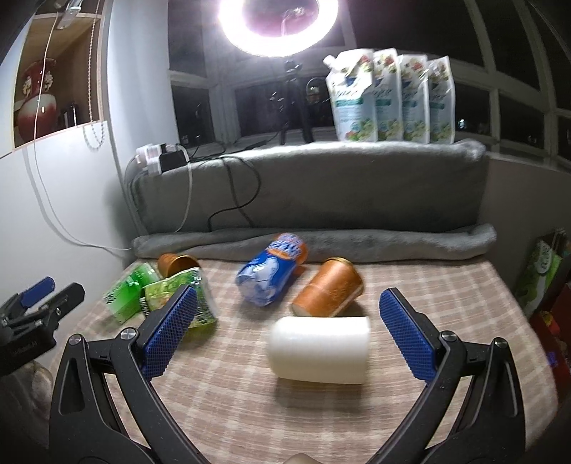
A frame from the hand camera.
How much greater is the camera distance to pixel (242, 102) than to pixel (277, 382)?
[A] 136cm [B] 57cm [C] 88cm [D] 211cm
[C] 88cm
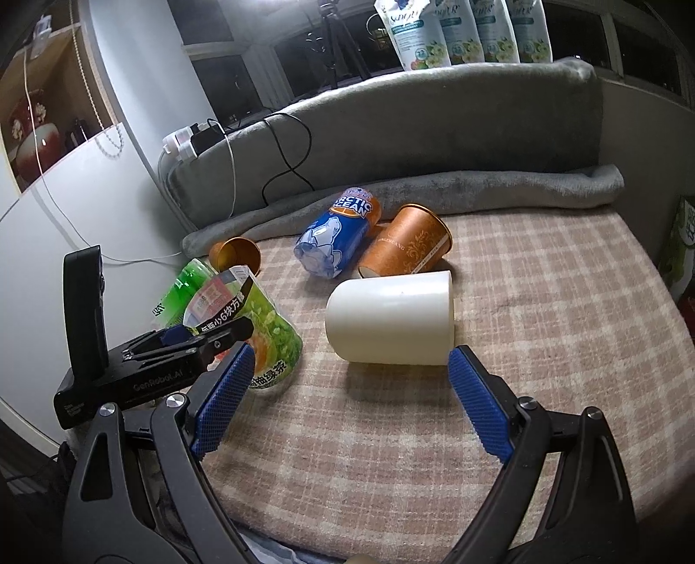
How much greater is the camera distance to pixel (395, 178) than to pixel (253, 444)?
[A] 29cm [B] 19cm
[B] 19cm
